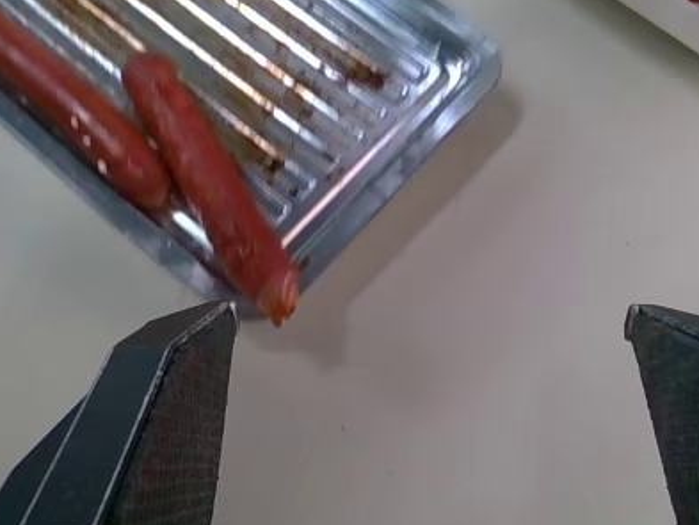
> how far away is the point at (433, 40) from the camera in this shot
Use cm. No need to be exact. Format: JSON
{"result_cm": 27}
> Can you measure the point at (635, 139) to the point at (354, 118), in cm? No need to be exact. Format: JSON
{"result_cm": 11}
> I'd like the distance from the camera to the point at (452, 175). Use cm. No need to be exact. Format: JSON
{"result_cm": 26}
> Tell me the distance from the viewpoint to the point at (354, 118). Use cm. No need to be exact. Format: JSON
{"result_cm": 26}
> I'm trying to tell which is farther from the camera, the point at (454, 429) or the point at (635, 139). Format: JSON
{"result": "point at (635, 139)"}
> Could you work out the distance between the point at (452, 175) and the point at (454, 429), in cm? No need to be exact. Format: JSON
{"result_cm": 10}
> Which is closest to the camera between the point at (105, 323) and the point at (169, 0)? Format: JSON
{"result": "point at (105, 323)"}
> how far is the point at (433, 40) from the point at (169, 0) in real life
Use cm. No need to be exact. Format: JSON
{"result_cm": 11}
